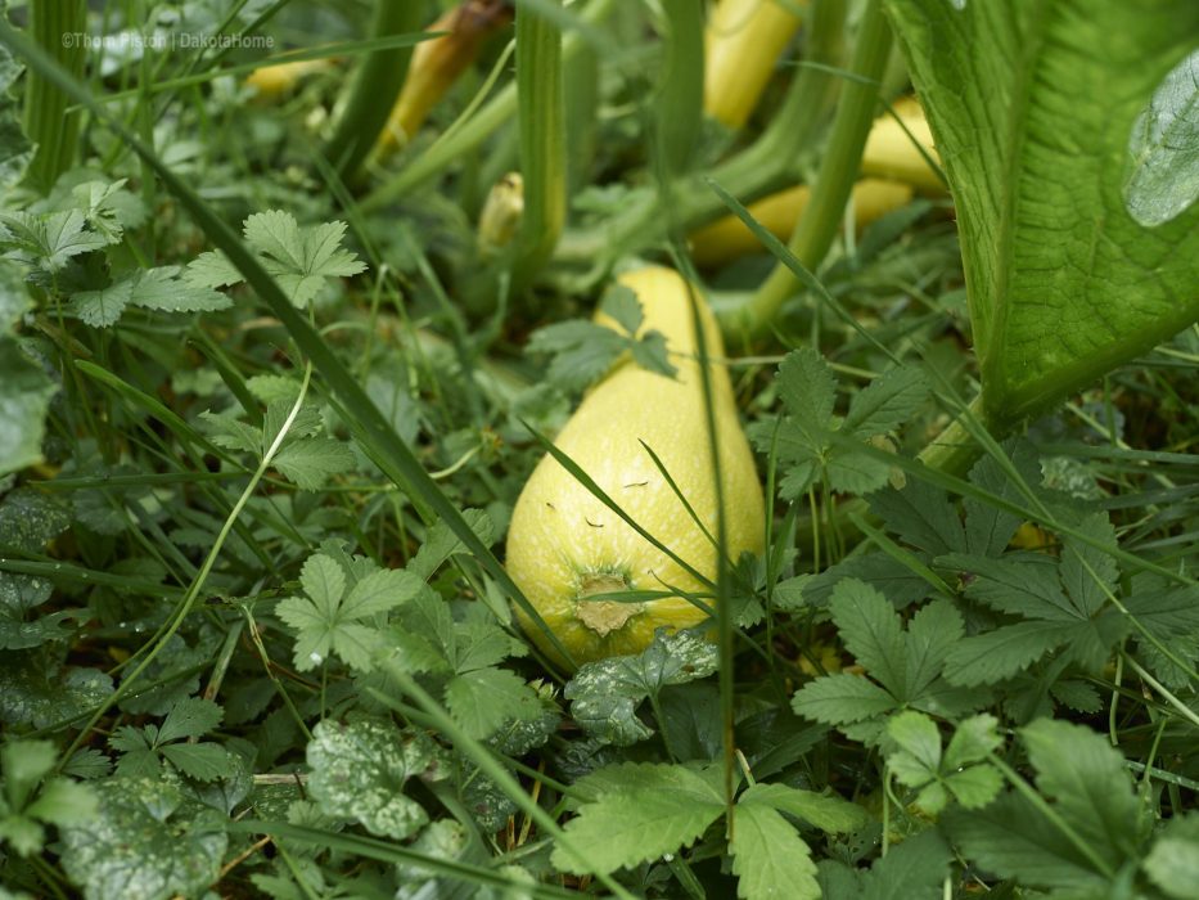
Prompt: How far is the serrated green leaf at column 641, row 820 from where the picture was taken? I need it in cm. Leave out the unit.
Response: 43.8

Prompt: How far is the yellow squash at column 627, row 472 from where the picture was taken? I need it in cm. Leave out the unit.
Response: 53.8

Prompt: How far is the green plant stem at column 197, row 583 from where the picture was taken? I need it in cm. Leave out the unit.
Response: 48.2

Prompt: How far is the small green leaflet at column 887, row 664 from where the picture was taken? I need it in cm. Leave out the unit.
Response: 45.6

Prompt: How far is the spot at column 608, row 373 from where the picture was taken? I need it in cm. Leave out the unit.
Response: 63.5

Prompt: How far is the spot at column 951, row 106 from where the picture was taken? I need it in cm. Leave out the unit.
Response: 48.7

